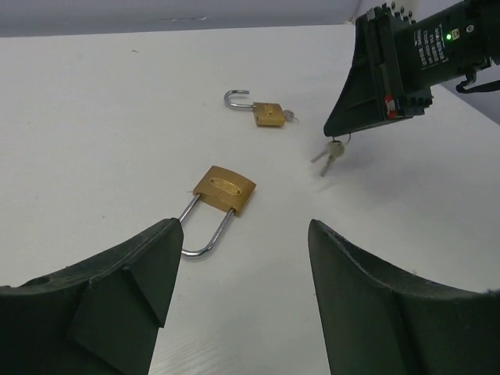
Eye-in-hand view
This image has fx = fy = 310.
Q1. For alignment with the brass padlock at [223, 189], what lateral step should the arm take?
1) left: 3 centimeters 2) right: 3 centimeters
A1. 1

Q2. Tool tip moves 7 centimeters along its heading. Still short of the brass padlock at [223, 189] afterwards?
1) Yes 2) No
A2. 1

